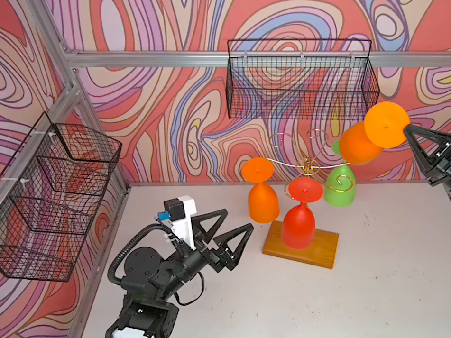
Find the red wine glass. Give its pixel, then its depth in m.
(298, 221), 0.799 m
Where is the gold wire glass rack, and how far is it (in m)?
(317, 139), 1.160 m
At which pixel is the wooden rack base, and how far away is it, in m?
(323, 251), 1.043 m
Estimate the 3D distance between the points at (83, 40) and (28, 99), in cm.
22.2
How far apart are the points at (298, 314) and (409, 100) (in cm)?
71.5
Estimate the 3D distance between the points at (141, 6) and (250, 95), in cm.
35.3
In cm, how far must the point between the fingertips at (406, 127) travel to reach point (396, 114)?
2.6
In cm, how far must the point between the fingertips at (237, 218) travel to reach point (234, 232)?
6.7
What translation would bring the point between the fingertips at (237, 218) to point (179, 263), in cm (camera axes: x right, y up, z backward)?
-9.5, -7.8, 6.6
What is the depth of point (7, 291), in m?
0.731
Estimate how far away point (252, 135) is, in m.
1.138
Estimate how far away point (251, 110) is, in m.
1.070
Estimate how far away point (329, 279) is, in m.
0.994
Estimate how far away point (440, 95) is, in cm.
104.1
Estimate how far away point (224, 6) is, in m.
0.858
